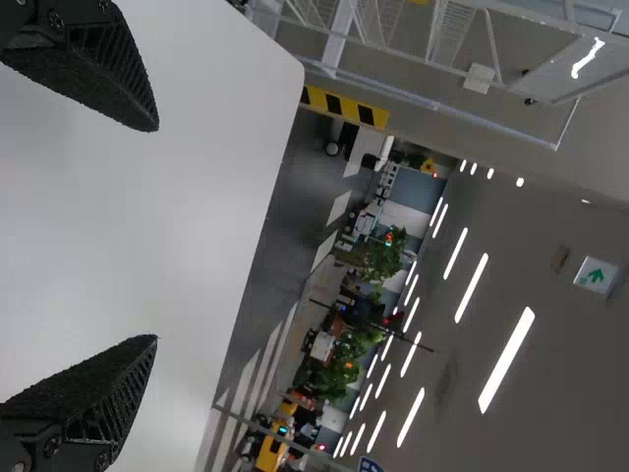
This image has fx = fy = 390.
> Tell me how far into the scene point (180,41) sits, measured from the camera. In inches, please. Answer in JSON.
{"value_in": 11.4}
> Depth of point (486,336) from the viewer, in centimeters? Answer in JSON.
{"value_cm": 496.7}
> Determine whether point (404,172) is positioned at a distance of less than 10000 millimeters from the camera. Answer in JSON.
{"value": false}
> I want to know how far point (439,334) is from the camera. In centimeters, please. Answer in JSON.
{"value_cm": 734.2}
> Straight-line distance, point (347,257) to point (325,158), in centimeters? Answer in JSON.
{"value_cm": 453.9}
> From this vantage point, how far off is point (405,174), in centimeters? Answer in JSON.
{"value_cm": 1476.3}
